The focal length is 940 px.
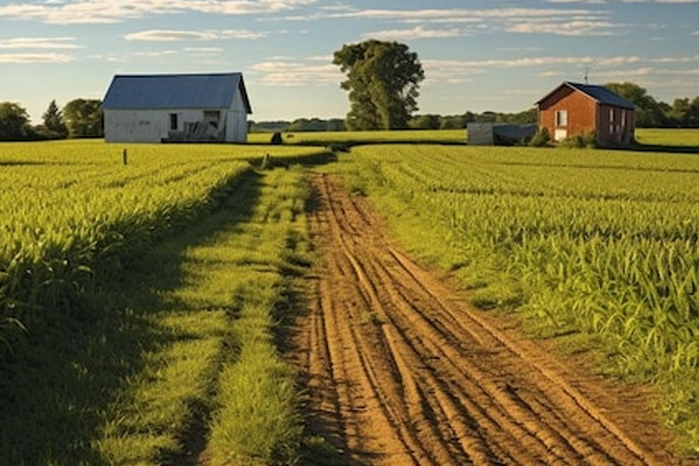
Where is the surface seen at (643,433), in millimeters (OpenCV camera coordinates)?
(2529, 1728, 7949)

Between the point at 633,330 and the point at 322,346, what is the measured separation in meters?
3.61

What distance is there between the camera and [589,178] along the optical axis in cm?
3904

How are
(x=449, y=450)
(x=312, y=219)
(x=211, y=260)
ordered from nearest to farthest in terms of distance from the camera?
(x=449, y=450) → (x=211, y=260) → (x=312, y=219)

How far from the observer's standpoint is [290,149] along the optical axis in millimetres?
63432

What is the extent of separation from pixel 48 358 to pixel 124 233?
6663 mm

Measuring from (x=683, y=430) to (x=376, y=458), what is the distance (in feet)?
8.93

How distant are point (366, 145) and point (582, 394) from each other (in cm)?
6997

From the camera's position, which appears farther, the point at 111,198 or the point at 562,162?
the point at 562,162

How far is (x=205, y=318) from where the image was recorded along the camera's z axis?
1200 cm

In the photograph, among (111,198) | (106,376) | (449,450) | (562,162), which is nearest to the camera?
(449,450)

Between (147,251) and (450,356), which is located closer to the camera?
(450,356)

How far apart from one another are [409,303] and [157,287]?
149 inches

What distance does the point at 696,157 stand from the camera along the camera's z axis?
62.9 metres

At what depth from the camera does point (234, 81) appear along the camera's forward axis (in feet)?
265

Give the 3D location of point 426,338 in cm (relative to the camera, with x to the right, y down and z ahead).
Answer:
(96, 132, 1165)

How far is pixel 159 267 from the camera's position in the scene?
1592 cm

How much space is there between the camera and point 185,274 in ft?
51.0

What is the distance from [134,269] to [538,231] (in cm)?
719

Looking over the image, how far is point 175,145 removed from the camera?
7145 centimetres

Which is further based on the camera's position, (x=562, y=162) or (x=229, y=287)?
(x=562, y=162)

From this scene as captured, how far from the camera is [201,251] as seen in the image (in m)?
17.8

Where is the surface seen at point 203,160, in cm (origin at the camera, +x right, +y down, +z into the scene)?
(-705, -350, 4579)
